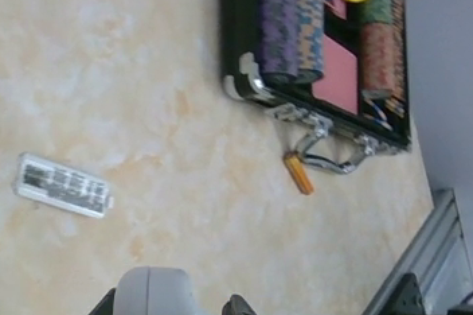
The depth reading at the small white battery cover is thirty-three centimetres.
